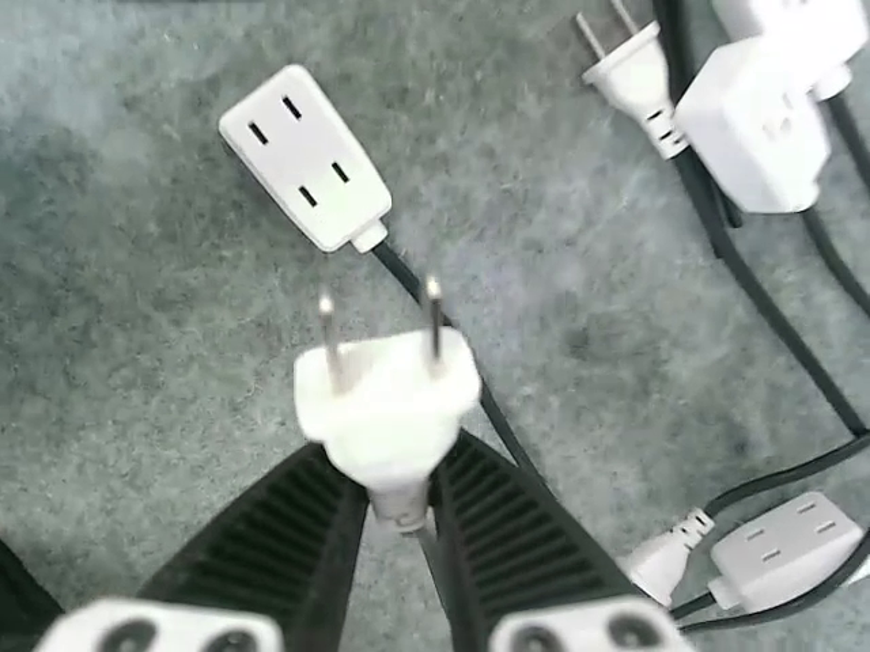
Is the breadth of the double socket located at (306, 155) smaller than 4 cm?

Yes

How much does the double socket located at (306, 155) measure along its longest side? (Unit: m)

0.054 m

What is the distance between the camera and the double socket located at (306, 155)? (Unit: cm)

17.3 cm

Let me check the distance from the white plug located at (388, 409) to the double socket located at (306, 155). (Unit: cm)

9.7 cm

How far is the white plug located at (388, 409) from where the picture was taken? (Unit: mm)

105 mm

